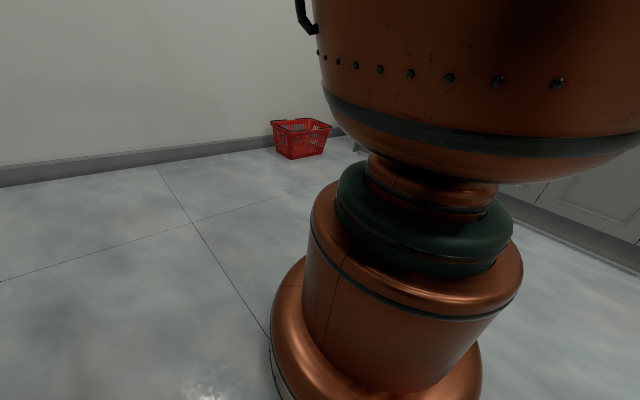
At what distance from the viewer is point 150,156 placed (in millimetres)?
1457

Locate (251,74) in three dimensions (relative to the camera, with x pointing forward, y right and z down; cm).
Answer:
(164.6, -47.7, -87.3)

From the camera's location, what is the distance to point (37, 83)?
1.052m

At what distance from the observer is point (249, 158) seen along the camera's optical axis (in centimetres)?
175.1

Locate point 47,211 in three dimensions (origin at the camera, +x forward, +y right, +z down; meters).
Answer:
(1.017, -1.171, 0.049)

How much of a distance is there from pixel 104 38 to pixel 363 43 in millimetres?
1533

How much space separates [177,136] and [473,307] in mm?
1733

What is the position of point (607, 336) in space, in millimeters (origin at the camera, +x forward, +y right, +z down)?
(825, 1003, 476)

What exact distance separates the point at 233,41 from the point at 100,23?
2.089ft

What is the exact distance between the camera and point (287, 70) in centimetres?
180.9

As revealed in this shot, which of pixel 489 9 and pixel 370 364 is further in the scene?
pixel 370 364

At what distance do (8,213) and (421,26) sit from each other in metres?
1.594

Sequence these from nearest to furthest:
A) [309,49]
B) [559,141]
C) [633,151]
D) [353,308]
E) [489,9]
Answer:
[489,9], [559,141], [353,308], [633,151], [309,49]

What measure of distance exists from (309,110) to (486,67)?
209.8cm

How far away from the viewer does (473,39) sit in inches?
6.17

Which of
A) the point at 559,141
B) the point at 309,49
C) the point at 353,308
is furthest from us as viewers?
the point at 309,49

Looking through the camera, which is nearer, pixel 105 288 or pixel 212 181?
pixel 105 288

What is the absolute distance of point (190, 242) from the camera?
96.4 centimetres

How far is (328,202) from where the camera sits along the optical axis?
462mm

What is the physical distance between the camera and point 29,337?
613mm

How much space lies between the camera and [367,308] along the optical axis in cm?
34.5

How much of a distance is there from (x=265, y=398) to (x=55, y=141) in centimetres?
152.8

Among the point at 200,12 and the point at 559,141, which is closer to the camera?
the point at 559,141
